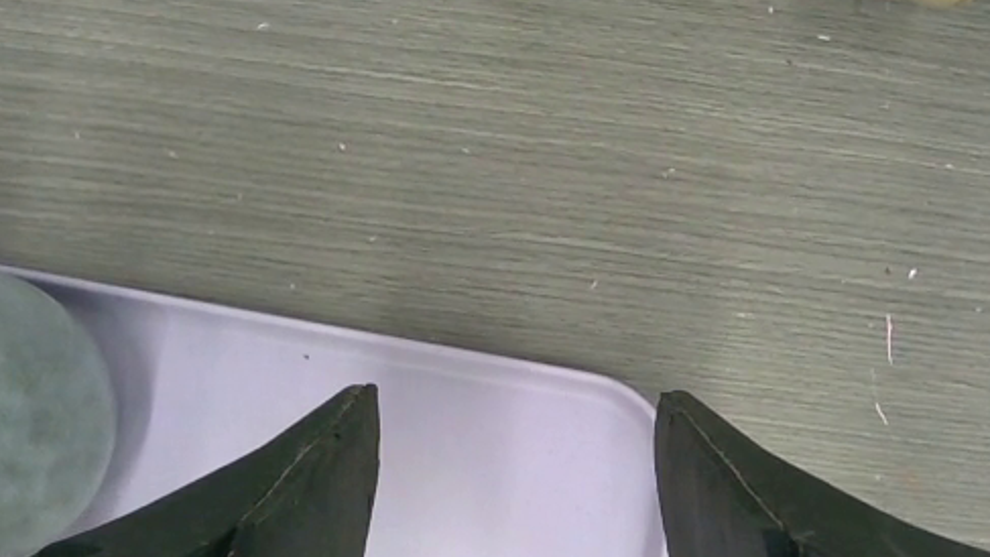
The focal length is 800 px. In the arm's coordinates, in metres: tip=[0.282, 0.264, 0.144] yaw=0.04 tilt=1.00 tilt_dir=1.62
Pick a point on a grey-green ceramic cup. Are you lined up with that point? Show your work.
Grey-green ceramic cup: pixel (1, 403)
Spot straight below the gripper: (526, 409)
Error right in the picture ≈ -0.137 m
Error up in the picture ≈ 0.000 m
Picture right, in the arm's axes = (cos(yaw), sin(yaw)) = (cos(0.04), sin(0.04)) = (0.999, 0.040)
Picture up, in the arm's axes = (-sin(yaw), cos(yaw)) = (-0.040, 0.999)
Move = error right × picture right + error up × picture up = -0.137 × (0.999, 0.040) + 0.000 × (-0.040, 0.999) = (-0.137, -0.005) m
Target = tip + move = (0.282, 0.264) + (-0.137, -0.005) = (0.145, 0.259) m
Length of the move = √((-0.137)² + (-0.005)²) = 0.137 m
Lined up (within 0.02 m)? 0.137 ≥ 0.02, so no
